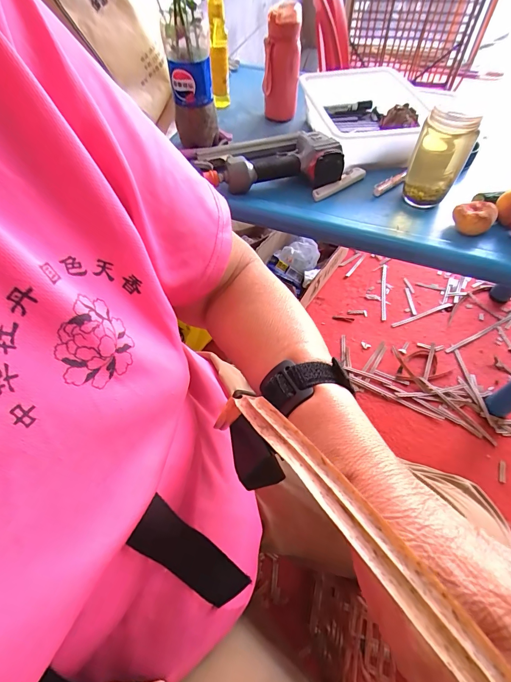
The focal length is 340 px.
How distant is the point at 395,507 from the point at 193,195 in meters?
0.228

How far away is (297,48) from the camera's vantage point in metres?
0.564

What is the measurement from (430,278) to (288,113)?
68.4cm

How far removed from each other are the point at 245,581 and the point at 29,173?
0.999 feet

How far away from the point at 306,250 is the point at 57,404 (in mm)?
902

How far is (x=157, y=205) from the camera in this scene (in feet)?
0.722

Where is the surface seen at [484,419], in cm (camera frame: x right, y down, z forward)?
(56.5, 19.4, 84.4)

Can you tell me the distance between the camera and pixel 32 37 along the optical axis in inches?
5.85

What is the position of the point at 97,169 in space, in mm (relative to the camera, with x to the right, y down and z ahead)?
(-79, -85, 170)

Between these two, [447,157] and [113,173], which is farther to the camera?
[447,157]

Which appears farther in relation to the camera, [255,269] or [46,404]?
[255,269]

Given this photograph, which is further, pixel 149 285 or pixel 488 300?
pixel 488 300

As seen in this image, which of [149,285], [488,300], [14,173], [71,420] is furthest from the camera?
[488,300]

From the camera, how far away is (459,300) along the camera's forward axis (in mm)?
1052

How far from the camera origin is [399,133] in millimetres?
554

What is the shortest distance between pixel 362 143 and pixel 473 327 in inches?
27.42

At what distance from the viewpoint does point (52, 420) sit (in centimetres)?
16.5

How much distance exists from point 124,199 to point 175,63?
496 mm

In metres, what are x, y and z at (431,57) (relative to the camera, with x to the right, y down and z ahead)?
(0.787, -1.265, 1.525)

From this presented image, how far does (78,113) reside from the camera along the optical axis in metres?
0.160

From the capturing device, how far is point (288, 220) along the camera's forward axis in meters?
0.549

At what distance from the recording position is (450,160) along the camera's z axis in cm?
53.7

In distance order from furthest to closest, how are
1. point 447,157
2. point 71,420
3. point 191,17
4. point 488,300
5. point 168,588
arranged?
point 488,300, point 447,157, point 191,17, point 168,588, point 71,420
